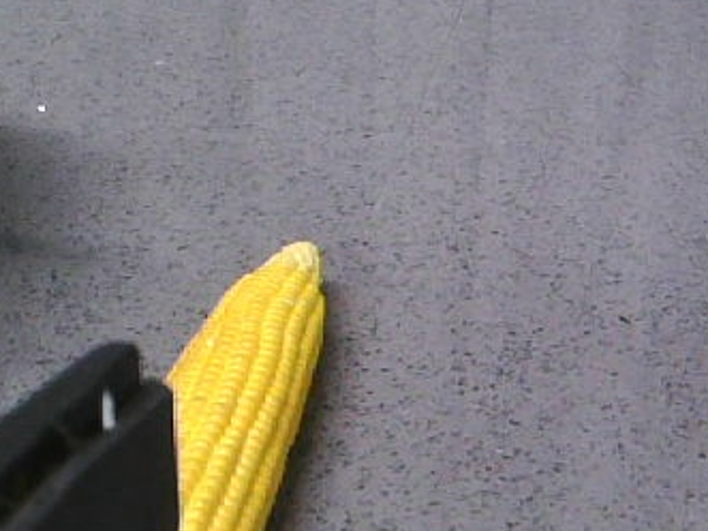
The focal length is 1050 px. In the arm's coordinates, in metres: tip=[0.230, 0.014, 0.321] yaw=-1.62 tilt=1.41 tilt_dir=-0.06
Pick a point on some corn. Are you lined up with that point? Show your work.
Corn: at (244, 427)
Spot straight below the gripper: below the picture
Offset right in the picture: about -0.075 m
Offset up in the picture: about 0.157 m
Picture right, in the arm's axes = (cos(yaw), sin(yaw)) = (cos(-1.62), sin(-1.62)) = (-0.049, -0.999)
Picture up, in the arm's axes = (-sin(yaw), cos(yaw)) = (0.999, -0.049)
Move = offset right * picture right + offset up * picture up = -0.075 * (-0.049, -0.999) + 0.157 * (0.999, -0.049) = (0.161, 0.067) m
Goal = tip + move = (0.230, 0.014) + (0.161, 0.067) = (0.391, 0.081) m
Distance to move = sqrt(0.161^2 + 0.067^2) = 0.174 m
Lined up (within 0.02 m)? 0.174 >= 0.02, so no
